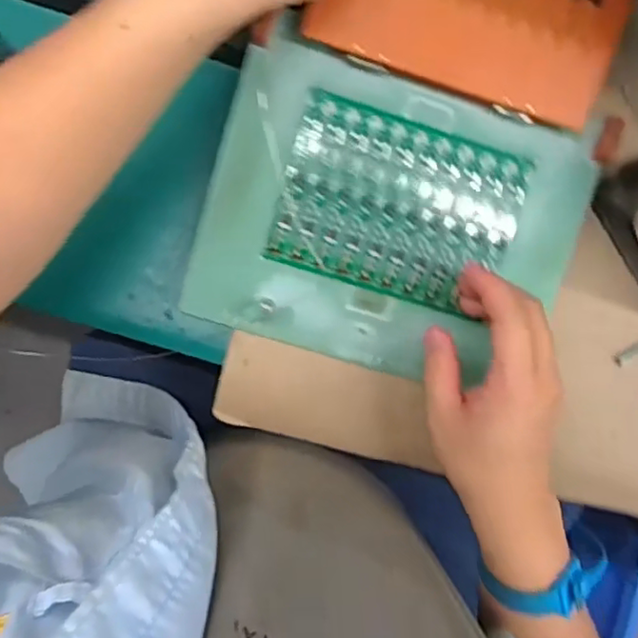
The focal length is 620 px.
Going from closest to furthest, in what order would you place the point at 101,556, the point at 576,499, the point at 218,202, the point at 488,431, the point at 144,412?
the point at 101,556 < the point at 488,431 < the point at 218,202 < the point at 576,499 < the point at 144,412

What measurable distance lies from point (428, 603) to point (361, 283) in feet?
0.70

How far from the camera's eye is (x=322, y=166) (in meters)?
0.43

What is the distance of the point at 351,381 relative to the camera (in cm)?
45.3

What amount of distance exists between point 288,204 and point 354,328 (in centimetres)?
10.0

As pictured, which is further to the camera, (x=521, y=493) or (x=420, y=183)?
(x=420, y=183)

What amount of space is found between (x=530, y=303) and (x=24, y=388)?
0.99m

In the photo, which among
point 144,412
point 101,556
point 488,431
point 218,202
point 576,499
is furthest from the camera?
point 144,412

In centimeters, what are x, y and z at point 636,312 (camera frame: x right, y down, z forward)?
(24.8, -0.5, 48.5)

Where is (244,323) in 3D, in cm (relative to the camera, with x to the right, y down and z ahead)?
(-5.3, 0.3, 44.1)

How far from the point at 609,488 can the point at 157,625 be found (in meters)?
0.39

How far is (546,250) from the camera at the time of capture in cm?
45.1

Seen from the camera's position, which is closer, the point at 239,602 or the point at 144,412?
the point at 239,602

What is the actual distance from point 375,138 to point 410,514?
27.1 cm

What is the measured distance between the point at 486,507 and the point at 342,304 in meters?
0.17

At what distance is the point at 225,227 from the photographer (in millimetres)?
439

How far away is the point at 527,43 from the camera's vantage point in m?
0.41

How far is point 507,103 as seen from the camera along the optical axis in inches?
16.46

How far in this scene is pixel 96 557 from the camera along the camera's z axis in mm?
263

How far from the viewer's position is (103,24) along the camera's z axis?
0.977ft

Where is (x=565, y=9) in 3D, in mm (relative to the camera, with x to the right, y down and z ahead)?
(160, -201, 405)

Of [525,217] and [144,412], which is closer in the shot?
[525,217]

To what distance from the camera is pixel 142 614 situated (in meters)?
0.23
